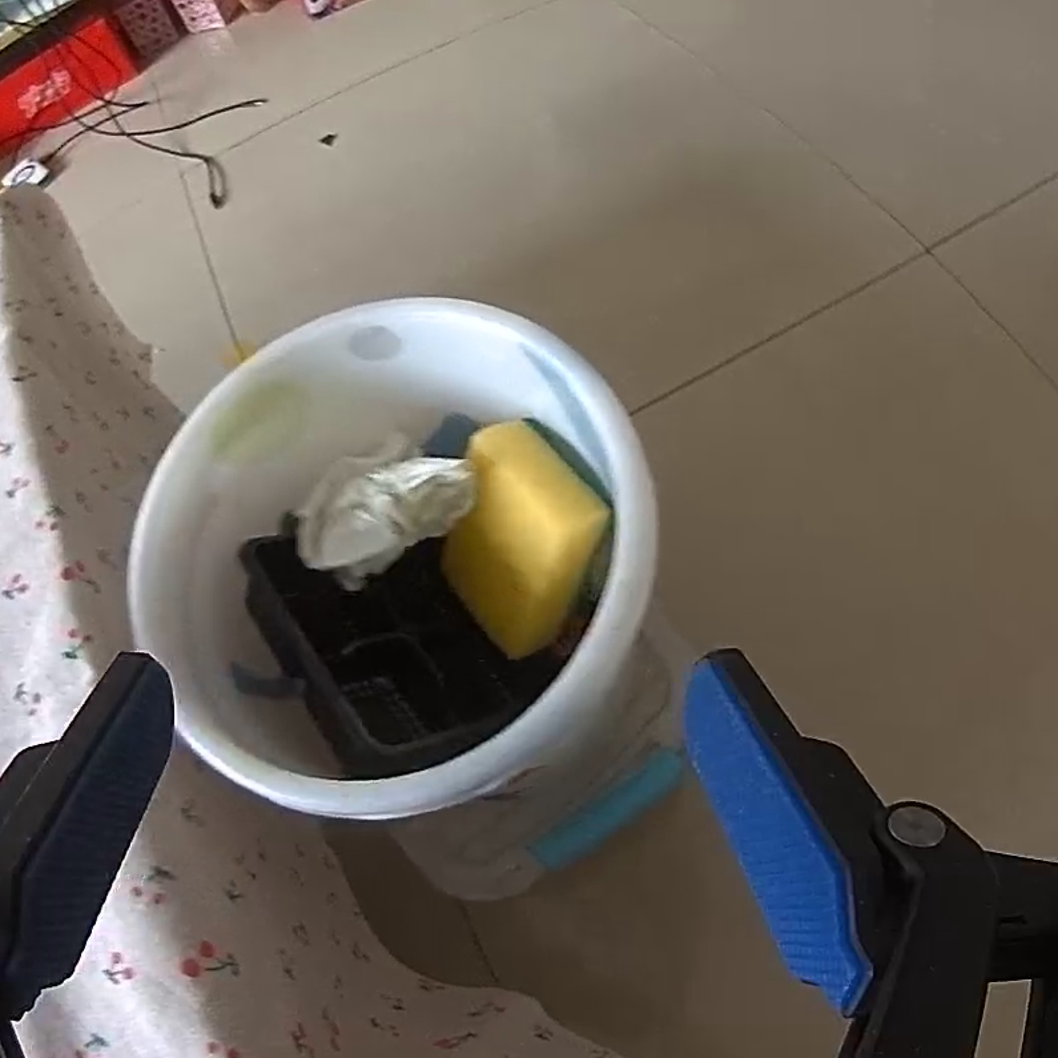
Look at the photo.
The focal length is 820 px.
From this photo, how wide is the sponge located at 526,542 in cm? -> 5.4 centimetres
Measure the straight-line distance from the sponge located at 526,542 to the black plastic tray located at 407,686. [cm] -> 7.6 centimetres
